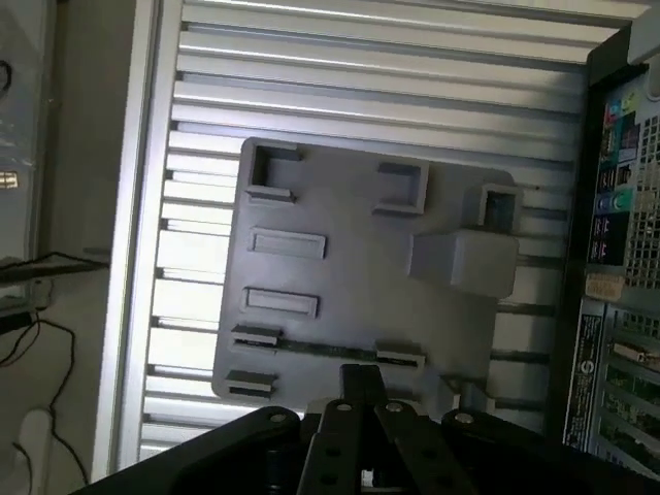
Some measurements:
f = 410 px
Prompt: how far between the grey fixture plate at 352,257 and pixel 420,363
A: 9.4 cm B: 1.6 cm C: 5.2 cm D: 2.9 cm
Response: A

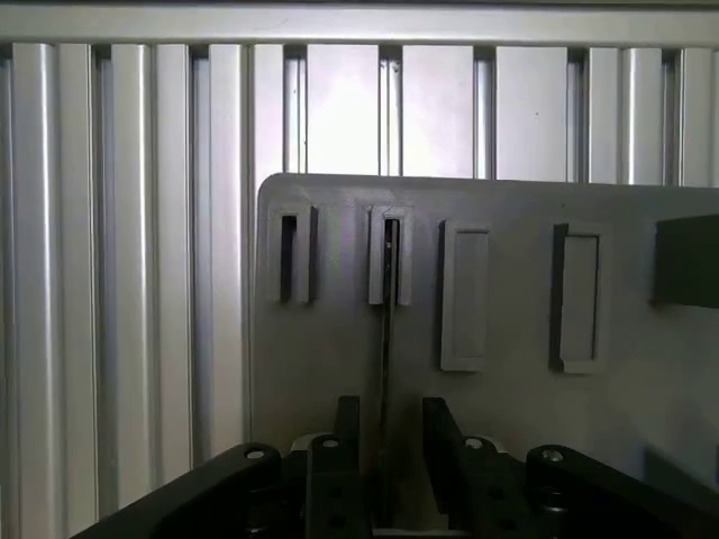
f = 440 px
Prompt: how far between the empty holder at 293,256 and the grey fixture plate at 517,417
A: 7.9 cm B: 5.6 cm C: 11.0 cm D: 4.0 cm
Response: C

